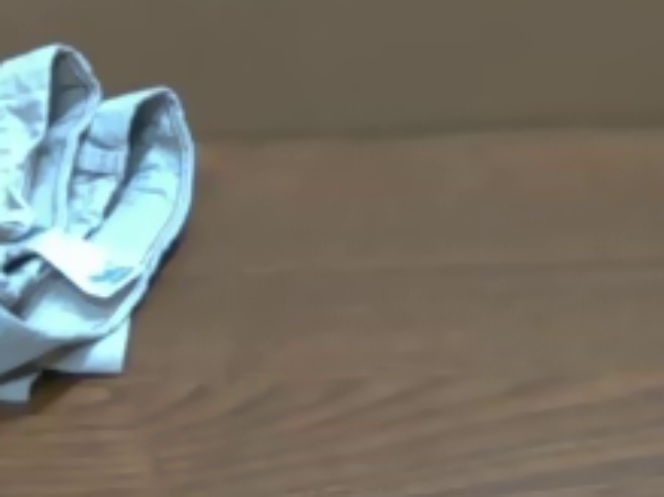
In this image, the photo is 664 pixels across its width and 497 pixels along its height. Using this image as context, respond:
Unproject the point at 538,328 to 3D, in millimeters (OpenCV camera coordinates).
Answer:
(89, 35, 434)

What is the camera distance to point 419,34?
0.599m

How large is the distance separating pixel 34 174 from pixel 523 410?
0.261 meters

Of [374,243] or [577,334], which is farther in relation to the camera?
[374,243]

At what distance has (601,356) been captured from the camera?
415mm

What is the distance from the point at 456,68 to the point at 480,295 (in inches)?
7.93

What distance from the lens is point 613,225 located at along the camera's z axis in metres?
0.514

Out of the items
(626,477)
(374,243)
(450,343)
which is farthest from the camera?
(374,243)

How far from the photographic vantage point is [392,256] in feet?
1.617

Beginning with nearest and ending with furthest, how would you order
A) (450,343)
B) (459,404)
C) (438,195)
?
(459,404)
(450,343)
(438,195)

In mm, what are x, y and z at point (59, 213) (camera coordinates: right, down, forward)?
(-132, -17, 469)

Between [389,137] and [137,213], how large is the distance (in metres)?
0.189

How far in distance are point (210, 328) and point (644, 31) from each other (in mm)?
340

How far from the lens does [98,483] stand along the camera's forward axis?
35.2cm

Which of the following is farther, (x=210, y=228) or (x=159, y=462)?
(x=210, y=228)

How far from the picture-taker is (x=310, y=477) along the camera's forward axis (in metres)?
0.354

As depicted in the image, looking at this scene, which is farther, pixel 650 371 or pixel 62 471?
pixel 650 371

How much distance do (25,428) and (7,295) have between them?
55mm

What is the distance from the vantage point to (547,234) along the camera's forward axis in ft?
1.669

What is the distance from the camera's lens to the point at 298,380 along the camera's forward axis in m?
0.406

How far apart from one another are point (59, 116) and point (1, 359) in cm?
17.5

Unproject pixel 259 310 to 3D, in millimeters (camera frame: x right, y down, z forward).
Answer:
(-34, 29, 450)

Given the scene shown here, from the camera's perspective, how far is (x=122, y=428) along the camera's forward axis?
1.245 ft
